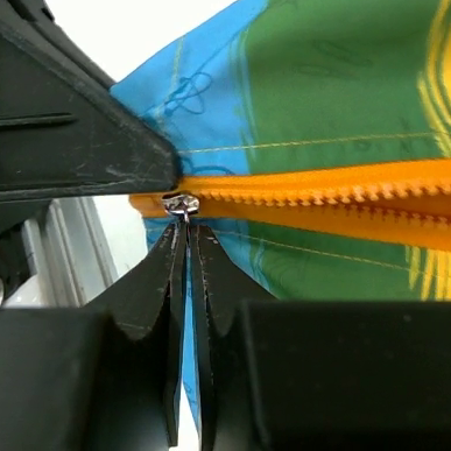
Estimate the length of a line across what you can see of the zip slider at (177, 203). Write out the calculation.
Real size ≈ 1.1 cm
Edges: (163, 197), (196, 212)
Apparent size = √((196 − 163)² + (212 − 197)²) = 36 px
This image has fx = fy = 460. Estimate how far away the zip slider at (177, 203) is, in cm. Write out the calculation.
Depth = focal length × real size ÷ apparent size = 460 × 1.1 ÷ 36 = 14.1 cm
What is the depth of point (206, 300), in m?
0.086
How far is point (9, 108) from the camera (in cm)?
13.3
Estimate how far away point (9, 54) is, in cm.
13.1
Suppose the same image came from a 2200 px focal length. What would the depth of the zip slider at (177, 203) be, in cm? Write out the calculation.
Depth = focal length × real size ÷ apparent size = 2200 × 1.1 ÷ 36 = 67.2 cm
